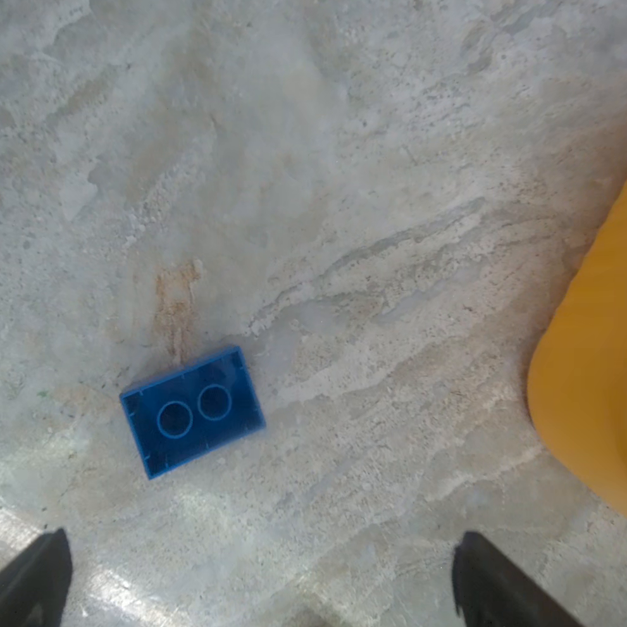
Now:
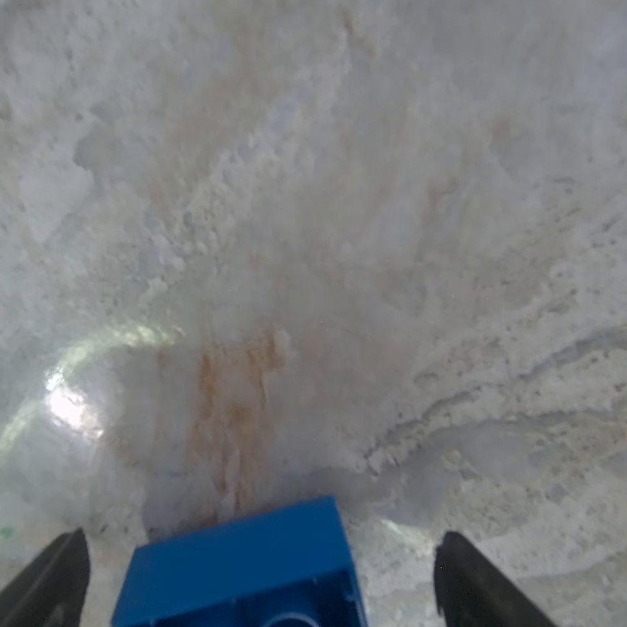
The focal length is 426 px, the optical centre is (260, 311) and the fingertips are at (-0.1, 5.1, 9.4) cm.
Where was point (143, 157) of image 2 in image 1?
[122, 177]
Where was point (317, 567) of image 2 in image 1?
[224, 355]
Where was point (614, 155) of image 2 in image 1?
[338, 170]
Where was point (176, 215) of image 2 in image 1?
[139, 204]
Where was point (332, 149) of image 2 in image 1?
[213, 171]
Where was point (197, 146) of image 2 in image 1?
[148, 172]
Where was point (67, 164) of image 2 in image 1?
[84, 182]
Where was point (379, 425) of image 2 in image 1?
[254, 307]
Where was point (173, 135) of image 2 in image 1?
[136, 167]
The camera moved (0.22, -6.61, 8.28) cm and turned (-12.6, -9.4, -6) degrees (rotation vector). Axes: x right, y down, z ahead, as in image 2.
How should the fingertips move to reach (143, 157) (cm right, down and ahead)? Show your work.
Match in image 1: (122, 177)
Lens distortion: small
With the camera's turn undone = (122, 177) rotated by (12.6, 9.4, 6) degrees = (207, 61)
Shift in y = 61 - 157 = -96 px
Pixels from centre = 61 - 311 = -250 px
Depth = (focal length * move down - pixels from centre * move ahead) / shift = (426 * (-6.61) - (-250) * 8.28) / (-96) = (-2815.86 - (-2070)) / (-96) = -745.86 / (-96) = 7.8 cm
Right of the camera: about -2.1 cm
Down from the camera: about -2.6 cm
From the fingertips = (right, down, depth) - fingertips = (-2.1, -2.6, 7.8) - (-0.1, 5.1, 9.4) = (-2.0, -7.7, -1.6) cm
Between the fingers? no
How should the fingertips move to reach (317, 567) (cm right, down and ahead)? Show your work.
Match in image 1: (224, 355)
Lens distortion: small
With the camera's turn undone = (224, 355) rotated by (12.6, 9.4, 6) degrees = (295, 261)
Shift in y = 261 - 567 = -306 px
Pixels from centre = 261 - 311 = -50 px
Depth = (focal length * move down - pixels from centre * move ahead) / shift = (426 * (-6.61) - (-50) * 8.28) / (-306) = (-2815.86 - (-414)) / (-306) = -2401.86 / (-306) = 7.8 cm
Right of the camera: about 1.1 cm
Down from the camera: about 4.4 cm
From the fingertips = (right, down, depth) - fingertips = (1.1, 4.4, 7.8) - (-0.1, 5.1, 9.4) = (1.2, -0.7, -1.6) cm
Between the fingers? maybe
